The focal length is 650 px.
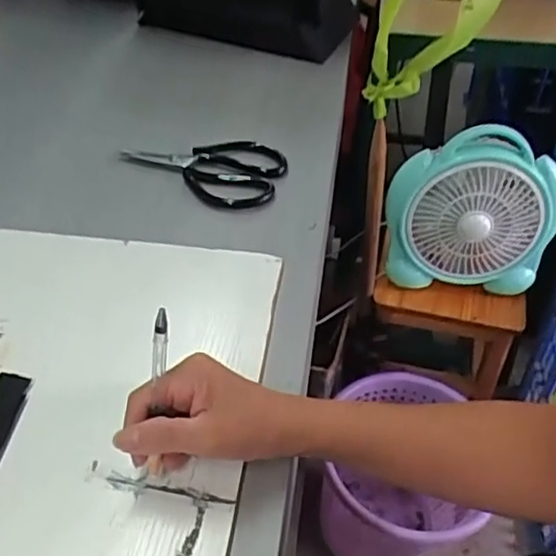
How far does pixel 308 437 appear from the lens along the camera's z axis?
17.33 inches

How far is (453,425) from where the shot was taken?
1.487 feet

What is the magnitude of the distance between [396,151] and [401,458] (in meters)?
1.553

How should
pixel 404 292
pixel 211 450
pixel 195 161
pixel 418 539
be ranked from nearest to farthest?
pixel 211 450, pixel 195 161, pixel 418 539, pixel 404 292

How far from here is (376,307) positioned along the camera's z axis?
40.69 inches

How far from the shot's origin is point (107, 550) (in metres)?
0.419

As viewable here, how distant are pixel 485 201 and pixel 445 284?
145 millimetres

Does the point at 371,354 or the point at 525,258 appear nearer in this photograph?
the point at 525,258

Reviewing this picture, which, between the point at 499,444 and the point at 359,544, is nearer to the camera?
the point at 499,444

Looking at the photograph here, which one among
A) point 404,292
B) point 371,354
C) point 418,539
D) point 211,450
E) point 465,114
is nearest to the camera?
point 211,450

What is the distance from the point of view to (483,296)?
3.283 feet

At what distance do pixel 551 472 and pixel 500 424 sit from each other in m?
0.045

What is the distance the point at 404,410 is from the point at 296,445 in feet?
0.267

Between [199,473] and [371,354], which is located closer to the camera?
[199,473]

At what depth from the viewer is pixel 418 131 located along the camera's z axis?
189.9 cm

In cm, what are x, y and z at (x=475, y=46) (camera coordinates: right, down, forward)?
(27.2, -31.9, 93.5)

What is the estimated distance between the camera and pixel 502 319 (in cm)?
97.8

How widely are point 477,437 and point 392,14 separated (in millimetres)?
642

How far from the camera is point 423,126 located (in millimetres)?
1887

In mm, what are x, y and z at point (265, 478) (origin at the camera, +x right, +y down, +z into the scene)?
(-8, 139, 445)

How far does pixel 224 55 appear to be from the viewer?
0.985 m

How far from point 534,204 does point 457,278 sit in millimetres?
148

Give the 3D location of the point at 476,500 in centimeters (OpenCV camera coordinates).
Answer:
(13.8, 15.5, 45.4)
